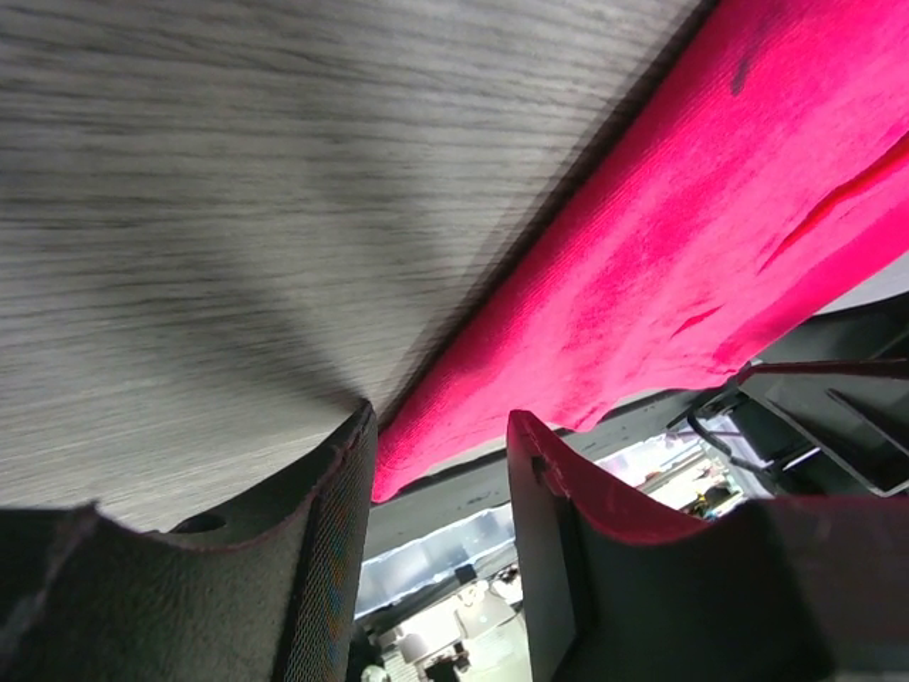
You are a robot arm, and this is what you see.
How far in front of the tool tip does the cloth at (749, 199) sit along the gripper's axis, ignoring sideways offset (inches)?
About 1.0 inches
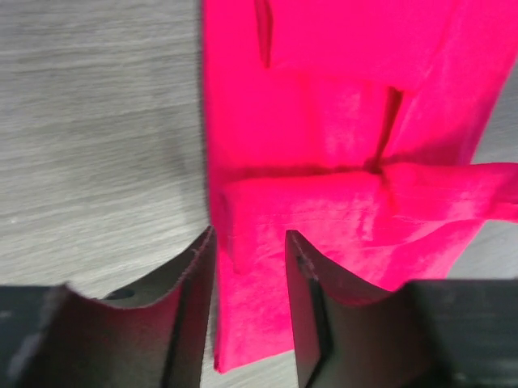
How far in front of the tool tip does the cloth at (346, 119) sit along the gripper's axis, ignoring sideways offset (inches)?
About 3.1 inches
